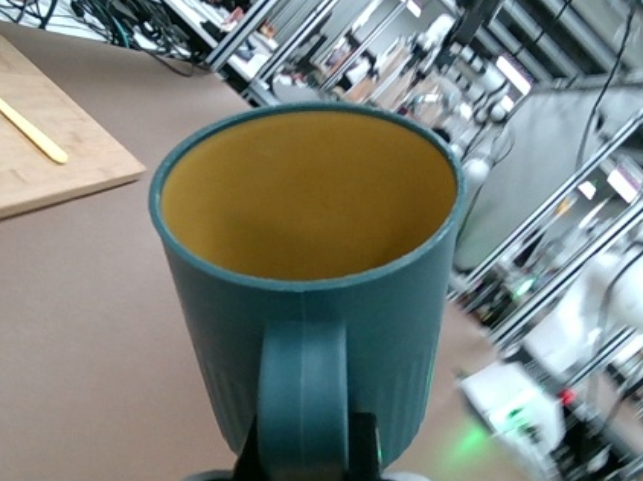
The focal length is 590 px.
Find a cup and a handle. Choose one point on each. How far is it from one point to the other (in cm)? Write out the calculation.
Cup: pixel (307, 216), depth ≈ 19.1 cm
Handle: pixel (303, 396), depth ≈ 11.4 cm
Gap in the image plane ≈ 3.6 cm
Depth gap = 19.1 - 11.4 = 7.7 cm
Straight-line distance = sqrt(gap in the image plane^2 + depth gap^2) = sqrt(3.6^2 + 7.7^2) = 8.5 cm
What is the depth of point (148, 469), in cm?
39.4
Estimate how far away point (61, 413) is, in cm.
37.4
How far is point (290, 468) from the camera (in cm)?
11.5
